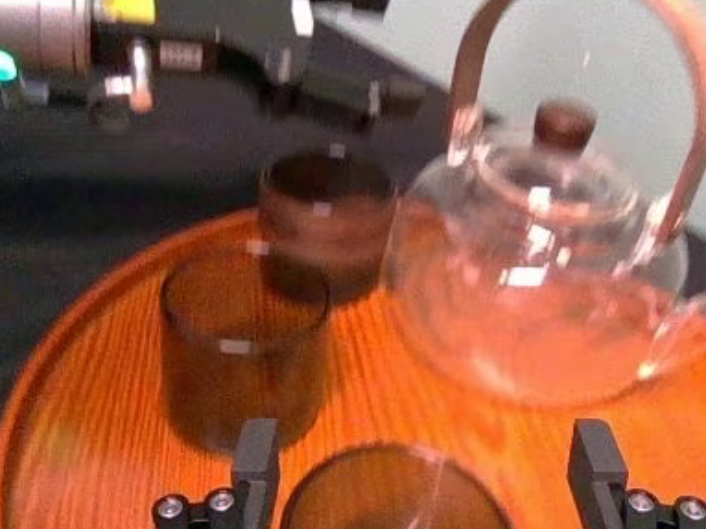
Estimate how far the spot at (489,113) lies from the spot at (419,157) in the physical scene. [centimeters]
~13.2 centimeters
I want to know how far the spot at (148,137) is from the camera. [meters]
~0.522 meters
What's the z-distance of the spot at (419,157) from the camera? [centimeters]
~53.8 centimeters
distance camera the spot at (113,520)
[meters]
~0.264 meters
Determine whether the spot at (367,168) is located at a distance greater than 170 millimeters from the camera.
yes
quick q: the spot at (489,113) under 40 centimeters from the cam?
no
